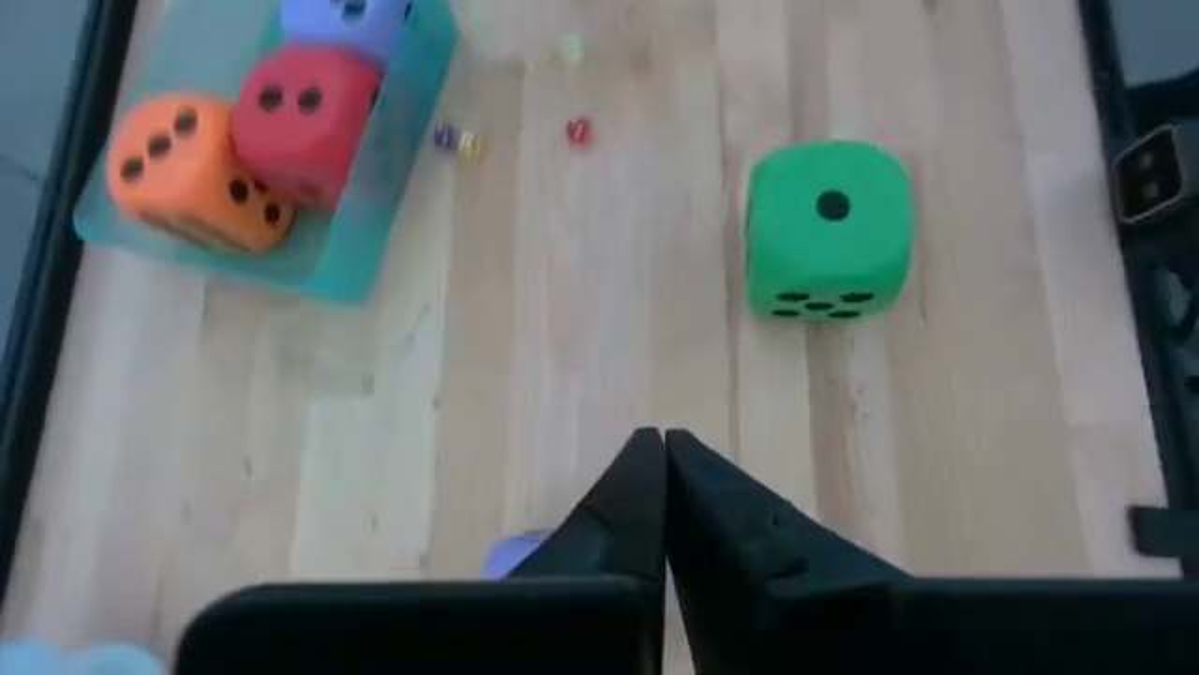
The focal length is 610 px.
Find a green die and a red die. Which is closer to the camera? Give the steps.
Green die: pixel (830, 224), depth: about 30.6 cm
Red die: pixel (310, 90), depth: about 36.4 cm
Comparison: 30.6 < 36.4
Answer: green die
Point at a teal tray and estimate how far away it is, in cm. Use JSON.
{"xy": [218, 34], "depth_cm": 44.7}
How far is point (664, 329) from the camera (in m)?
0.39
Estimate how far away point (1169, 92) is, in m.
0.37
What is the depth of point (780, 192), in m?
0.31
